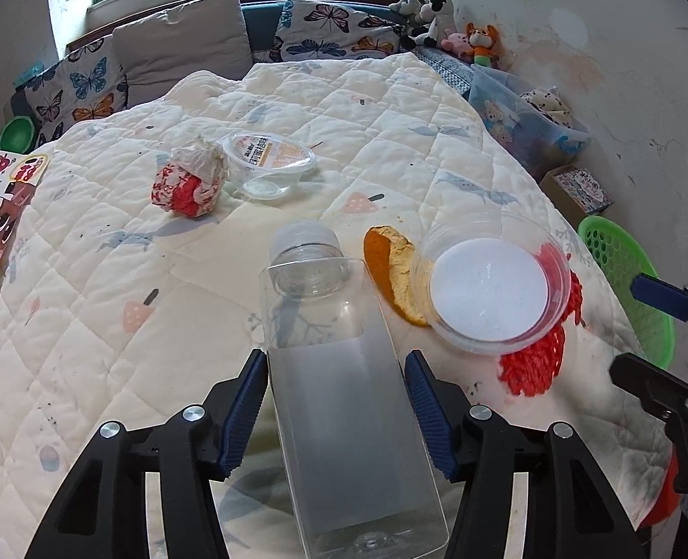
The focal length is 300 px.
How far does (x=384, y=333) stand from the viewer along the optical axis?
0.113 meters

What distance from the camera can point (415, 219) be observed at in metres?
0.224

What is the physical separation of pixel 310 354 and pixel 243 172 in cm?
14.3

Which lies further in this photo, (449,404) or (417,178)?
(417,178)

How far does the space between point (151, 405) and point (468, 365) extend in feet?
0.610

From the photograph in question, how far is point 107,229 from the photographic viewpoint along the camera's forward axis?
0.190m

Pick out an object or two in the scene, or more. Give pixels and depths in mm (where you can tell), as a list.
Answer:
- clear bottle (345, 387)
- quilt (92, 290): 162 mm

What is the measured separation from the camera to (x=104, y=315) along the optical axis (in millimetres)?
153

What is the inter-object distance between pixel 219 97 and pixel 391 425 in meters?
0.399

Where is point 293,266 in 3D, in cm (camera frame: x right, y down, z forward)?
(-2.2, -0.6, 13.0)

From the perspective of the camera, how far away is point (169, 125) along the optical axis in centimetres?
27.1

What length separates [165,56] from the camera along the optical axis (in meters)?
0.841

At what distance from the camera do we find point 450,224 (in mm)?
227

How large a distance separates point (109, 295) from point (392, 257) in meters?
0.194

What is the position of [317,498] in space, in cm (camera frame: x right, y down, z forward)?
(-0.8, 7.2, 7.9)

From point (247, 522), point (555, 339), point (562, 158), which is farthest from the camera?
point (562, 158)

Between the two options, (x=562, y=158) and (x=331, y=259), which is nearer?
(x=331, y=259)

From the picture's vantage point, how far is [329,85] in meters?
0.340
